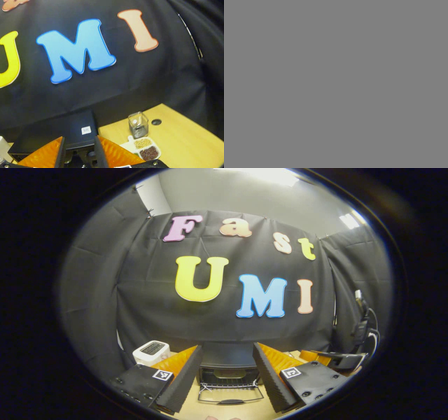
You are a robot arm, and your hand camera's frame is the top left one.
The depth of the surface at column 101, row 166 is 3 inches.
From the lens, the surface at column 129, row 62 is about 25 inches away.
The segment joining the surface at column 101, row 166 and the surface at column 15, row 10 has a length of 33 inches.
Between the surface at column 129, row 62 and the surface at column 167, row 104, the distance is 17 inches.
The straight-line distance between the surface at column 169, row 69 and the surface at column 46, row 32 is 29 inches.
